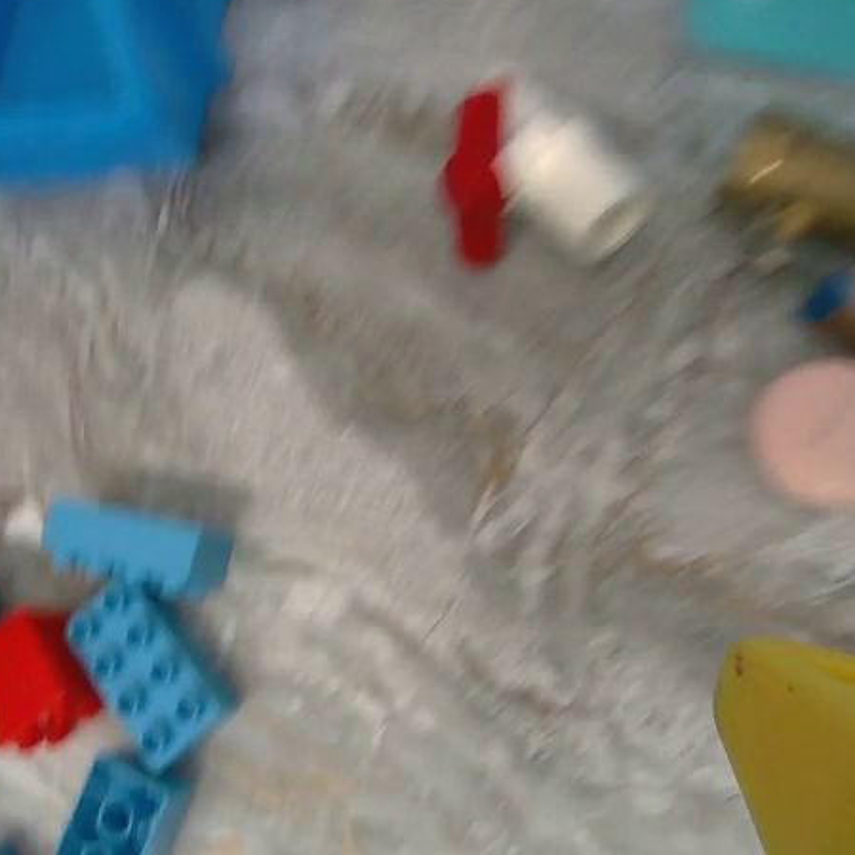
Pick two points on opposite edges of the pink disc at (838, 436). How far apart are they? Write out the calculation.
Actual size ≈ 4.9 cm
Edge pixels: (838, 357), (838, 509)
Apparent size = 509 − 357 = 152 px
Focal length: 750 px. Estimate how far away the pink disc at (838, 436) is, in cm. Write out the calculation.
Distance from the camera = focal length × actual size ÷ apparent size = 750 × 4.9 ÷ 152 = 24.2 cm
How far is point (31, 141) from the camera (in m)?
0.314
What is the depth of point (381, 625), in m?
0.268
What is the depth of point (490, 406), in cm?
28.3
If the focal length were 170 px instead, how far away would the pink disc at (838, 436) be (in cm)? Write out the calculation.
Distance from the camera = focal length × actual size ÷ apparent size = 170 × 4.9 ÷ 152 = 5.5 cm
